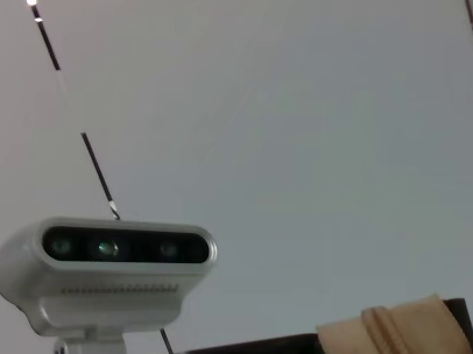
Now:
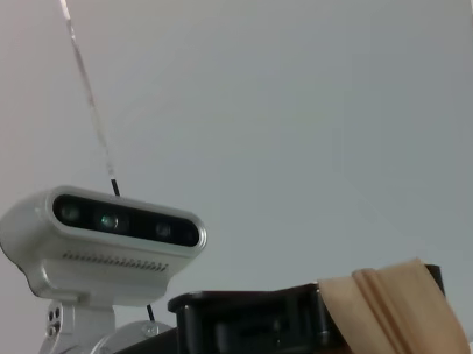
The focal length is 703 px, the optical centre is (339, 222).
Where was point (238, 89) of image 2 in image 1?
[233, 90]
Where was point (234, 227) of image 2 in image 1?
[242, 231]
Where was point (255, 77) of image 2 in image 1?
[249, 76]
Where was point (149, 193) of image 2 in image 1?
[153, 205]
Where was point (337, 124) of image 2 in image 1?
[337, 116]
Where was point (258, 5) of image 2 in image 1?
[245, 2]
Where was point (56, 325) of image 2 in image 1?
out of view
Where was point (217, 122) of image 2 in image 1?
[215, 127]
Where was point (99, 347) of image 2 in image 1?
out of view
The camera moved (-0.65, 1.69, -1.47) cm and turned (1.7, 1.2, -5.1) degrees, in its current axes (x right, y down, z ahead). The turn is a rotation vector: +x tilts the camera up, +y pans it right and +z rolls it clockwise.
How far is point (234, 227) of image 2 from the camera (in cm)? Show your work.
Match in image 1: (242, 231)
Lens distortion: small
With the camera's turn undone = (242, 231) rotated by (-1.7, -1.2, 5.1) degrees = (226, 243)
Parallax in y = 243 - 227 = 16 px
Pixels from centre = 243 - 222 = 21 px
Depth = (focal length · move down - pixels from centre · move ahead) / parallax = (703 · 1.69 - 21 · (-1.47)) / 16 = (1188.07 - (-30.87)) / 16 = 1218.94 / 16 = 76.2 cm
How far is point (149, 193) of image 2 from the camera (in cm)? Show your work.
Match in image 1: (153, 205)
Lens distortion: small
With the camera's turn undone = (153, 205) rotated by (-1.7, -1.2, 5.1) degrees = (139, 209)
Parallax in y = 209 - 193 = 16 px
Pixels from centre = 209 - 222 = -13 px
Depth = (focal length · move down - pixels from centre · move ahead) / parallax = (703 · 1.69 - (-13) · (-1.47)) / 16 = (1188.07 - 19.11) / 16 = 1168.96 / 16 = 73.1 cm
